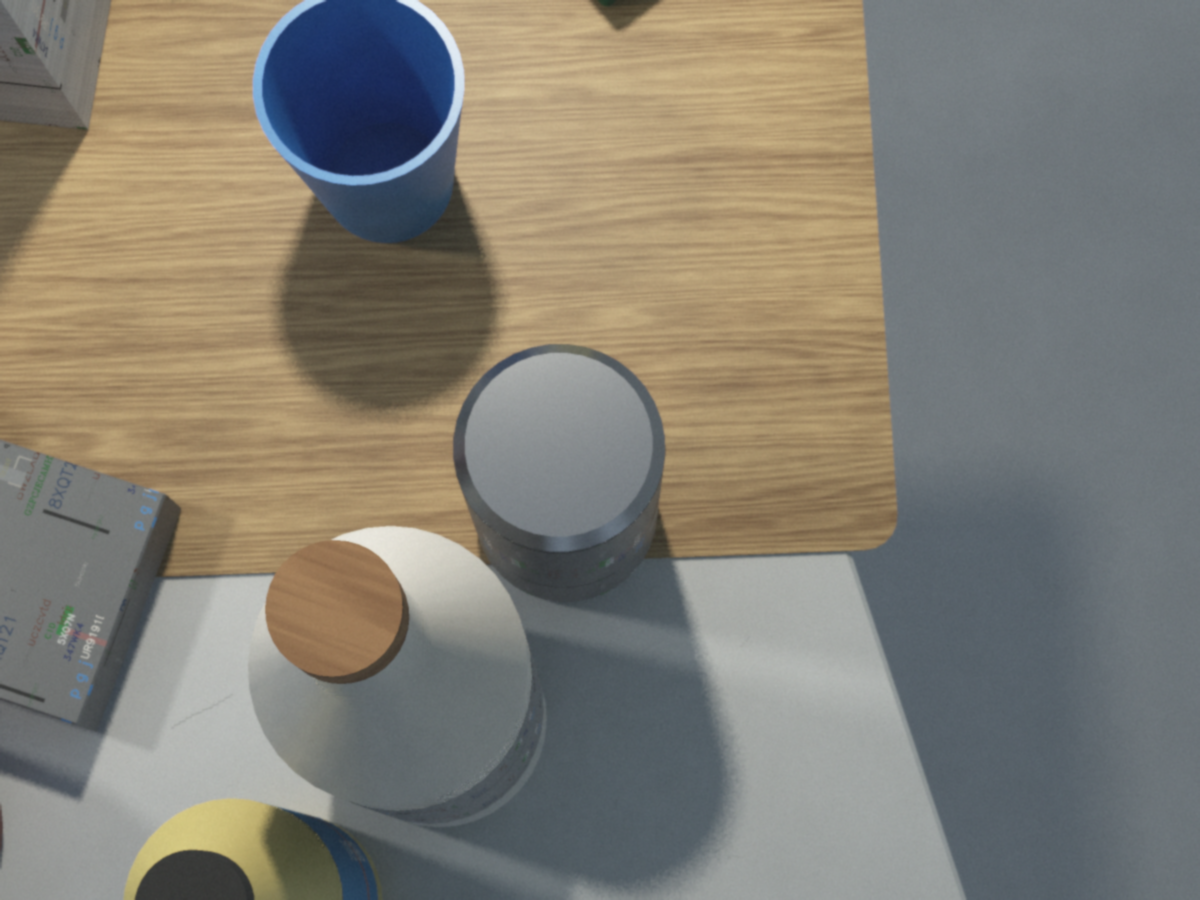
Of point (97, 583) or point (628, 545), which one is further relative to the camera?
point (97, 583)

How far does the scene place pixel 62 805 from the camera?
2.449ft

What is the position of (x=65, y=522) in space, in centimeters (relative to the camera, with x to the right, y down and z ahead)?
(-18.8, 2.5, 73.7)

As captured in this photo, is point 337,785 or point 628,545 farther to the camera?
point 628,545

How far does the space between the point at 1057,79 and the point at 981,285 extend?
196mm

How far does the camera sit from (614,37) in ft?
2.64

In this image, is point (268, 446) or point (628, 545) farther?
point (268, 446)

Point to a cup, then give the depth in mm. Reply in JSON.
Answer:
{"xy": [365, 110], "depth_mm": 781}

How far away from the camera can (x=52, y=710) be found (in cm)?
72.3

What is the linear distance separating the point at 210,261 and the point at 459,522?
0.14 m

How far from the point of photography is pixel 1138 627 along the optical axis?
5.559ft

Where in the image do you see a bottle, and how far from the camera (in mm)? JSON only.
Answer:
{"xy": [398, 677], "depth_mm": 496}

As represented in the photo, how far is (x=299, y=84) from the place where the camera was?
0.73 meters

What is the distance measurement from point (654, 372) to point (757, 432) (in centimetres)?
4.4

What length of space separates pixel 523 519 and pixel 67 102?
0.854 ft

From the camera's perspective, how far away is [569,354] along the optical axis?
0.65 meters

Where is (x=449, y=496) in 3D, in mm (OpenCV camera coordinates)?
(-55, 17, 767)

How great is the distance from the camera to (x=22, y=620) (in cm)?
72.9

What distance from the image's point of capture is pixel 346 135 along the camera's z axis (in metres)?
0.79
